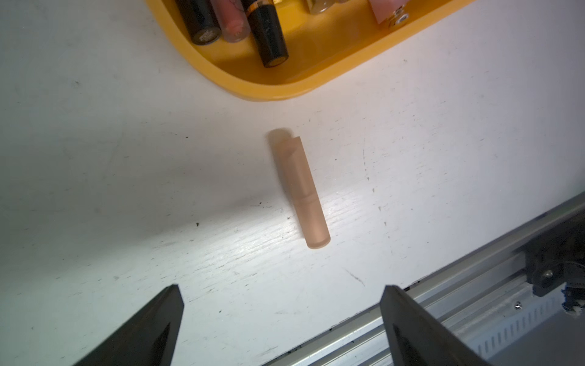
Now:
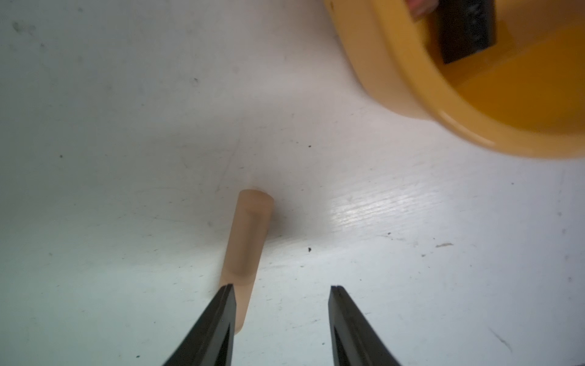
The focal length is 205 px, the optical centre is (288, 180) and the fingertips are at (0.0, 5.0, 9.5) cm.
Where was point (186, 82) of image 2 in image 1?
[67, 84]
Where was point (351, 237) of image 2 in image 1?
[231, 209]
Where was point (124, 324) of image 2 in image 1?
out of view
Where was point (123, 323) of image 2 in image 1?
out of view
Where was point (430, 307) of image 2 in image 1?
[302, 260]
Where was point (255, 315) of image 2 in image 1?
[151, 294]
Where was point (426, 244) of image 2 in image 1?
[289, 209]
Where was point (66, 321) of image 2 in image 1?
out of view
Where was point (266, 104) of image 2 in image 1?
[145, 104]
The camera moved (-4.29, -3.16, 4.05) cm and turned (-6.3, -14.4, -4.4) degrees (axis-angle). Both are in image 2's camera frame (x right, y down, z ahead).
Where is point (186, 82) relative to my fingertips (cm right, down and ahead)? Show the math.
Match in image 1: (67, 84)
Lens distortion: small
Corrected for the turn = (67, 84) rotated by (6.3, 14.4, 4.4) degrees = (155, 64)
Disparity in x = 155 − 186 = -31 px
Pixels from centre = 155 − 288 = -133 px
Depth = (focal length × move right − pixels from centre × move ahead) / disparity = (205 × (-4.29) − (-133) × 4.05) / (-31) = (-879.45 − (-538.65)) / (-31) = -340.8 / (-31) = 11.0 cm
Right of the camera ≈ -5.5 cm
Down from the camera ≈ -4.9 cm
From the fingertips = (right, down, depth) − fingertips = (-5.5, -4.9, 11.0) − (0.0, 5.0, 9.5) = (-5.5, -9.9, 1.5) cm
If I closed now, would that point be between the fingertips? no
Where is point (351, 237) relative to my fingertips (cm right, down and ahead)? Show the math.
Match in image 1: (231, 209)
Lens distortion: small
Corrected for the turn = (231, 209) rotated by (6.3, 14.4, 4.4) degrees = (283, 183)
Disparity in x = 283 − 351 = -68 px
Pixels from centre = 283 − 288 = -5 px
Depth = (focal length × move right − pixels from centre × move ahead) / disparity = (205 × (-4.29) − (-5) × 4.05) / (-68) = (-879.45 − (-20.25)) / (-68) = -859.2 / (-68) = 12.6 cm
Right of the camera ≈ 3.8 cm
Down from the camera ≈ 3.3 cm
From the fingertips = (right, down, depth) − fingertips = (3.8, 3.3, 12.6) − (0.0, 5.0, 9.5) = (3.8, -1.7, 3.1) cm
If I closed now, would that point be between the fingertips? no
